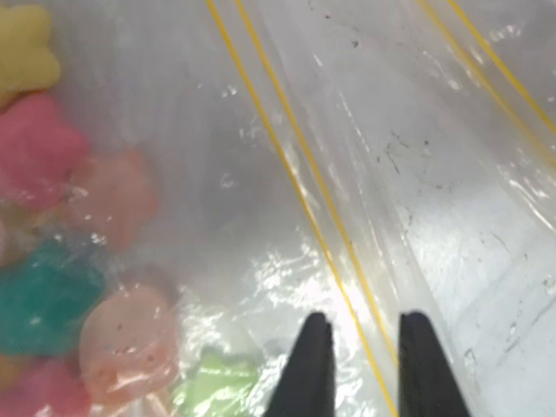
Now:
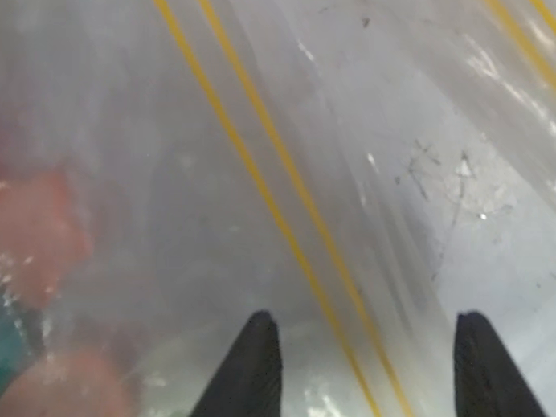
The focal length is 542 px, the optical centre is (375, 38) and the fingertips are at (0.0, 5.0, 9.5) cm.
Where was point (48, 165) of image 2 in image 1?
[129, 144]
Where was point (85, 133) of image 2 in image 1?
[159, 120]
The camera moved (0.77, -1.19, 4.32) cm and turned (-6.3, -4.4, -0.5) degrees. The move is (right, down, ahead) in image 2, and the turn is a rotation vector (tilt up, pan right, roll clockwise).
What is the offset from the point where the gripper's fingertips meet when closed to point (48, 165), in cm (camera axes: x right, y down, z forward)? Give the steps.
Same point in image 1: (129, 144)
Lens distortion: small
Corrected for the turn = (129, 144) rotated by (6.3, 4.4, 0.5) degrees = (180, 79)
Parallax in x = 180 - 48 = 132 px
Pixels from centre = 180 - 375 = -195 px
Depth = (focal length * move right - pixels from centre * move ahead) / parallax = (542 * 0.77 - (-195) * 4.32) / 132 = (417.34 - (-842.4)) / 132 = 1259.74 / 132 = 9.5 cm
Right of the camera ~ -5.7 cm
Down from the camera ~ 2.1 cm
Offset = (right, down, depth) - fingertips = (-5.7, 2.1, 9.5) - (0.0, 5.0, 9.5) = (-5.7, -2.9, 0.0) cm
Would the fingertips close on that exact spot? no
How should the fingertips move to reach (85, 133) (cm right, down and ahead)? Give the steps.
Same point in image 1: (159, 120)
Lens distortion: small
Corrected for the turn = (159, 120) rotated by (6.3, 4.4, 0.5) degrees = (207, 57)
Parallax in x = 207 - 85 = 122 px
Pixels from centre = 207 - 375 = -168 px
Depth = (focal length * move right - pixels from centre * move ahead) / parallax = (542 * 0.77 - (-168) * 4.32) / 122 = (417.34 - (-725.76)) / 122 = 1143.1 / 122 = 9.4 cm
Right of the camera = (x - centre x) * depth / focal length = (85 - 375) * 9.4 / 542 = -5.0 cm
Down from the camera = (y - centre y) * depth / focal length = (133 - 38) * 9.4 / 542 = 1.6 cm
Offset = (right, down, depth) - fingertips = (-5.0, 1.6, 9.4) - (0.0, 5.0, 9.5) = (-5.0, -3.4, -0.1) cm
Would the fingertips close on that exact spot? no
